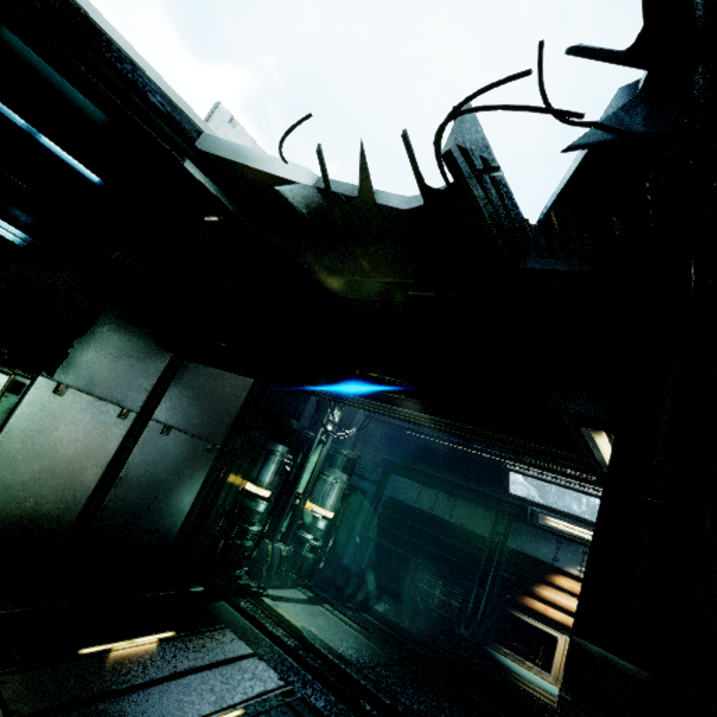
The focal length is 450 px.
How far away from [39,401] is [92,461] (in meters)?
1.24

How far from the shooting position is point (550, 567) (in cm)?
995

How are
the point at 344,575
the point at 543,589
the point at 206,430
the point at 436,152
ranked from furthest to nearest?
the point at 344,575 > the point at 543,589 > the point at 206,430 > the point at 436,152

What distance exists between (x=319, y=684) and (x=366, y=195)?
20.2 ft

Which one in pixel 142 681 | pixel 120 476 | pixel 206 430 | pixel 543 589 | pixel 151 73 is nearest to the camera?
pixel 151 73

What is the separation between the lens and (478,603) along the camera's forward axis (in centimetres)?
1008

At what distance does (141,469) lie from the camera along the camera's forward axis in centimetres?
762

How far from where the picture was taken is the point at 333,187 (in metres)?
2.56

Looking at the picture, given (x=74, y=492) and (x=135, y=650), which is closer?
(x=135, y=650)

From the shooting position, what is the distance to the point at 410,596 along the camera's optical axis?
1112cm

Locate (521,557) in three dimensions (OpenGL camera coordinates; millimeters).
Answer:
(3703, -4482, -10259)

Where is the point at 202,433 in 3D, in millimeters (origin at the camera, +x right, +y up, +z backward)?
(-2875, -1372, -8385)

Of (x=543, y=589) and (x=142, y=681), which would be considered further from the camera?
(x=543, y=589)

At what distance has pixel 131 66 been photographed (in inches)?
112

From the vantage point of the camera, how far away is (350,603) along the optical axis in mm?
10423

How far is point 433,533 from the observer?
1168 centimetres

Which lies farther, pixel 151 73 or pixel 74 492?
pixel 74 492

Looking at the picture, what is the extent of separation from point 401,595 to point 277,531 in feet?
12.7

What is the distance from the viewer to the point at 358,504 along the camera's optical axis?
12342 millimetres

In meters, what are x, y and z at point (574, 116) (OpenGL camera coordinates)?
(0.72, 0.81, -1.44)

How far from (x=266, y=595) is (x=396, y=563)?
4490mm

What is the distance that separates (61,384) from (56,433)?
2.34ft

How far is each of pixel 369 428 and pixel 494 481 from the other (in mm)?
3820
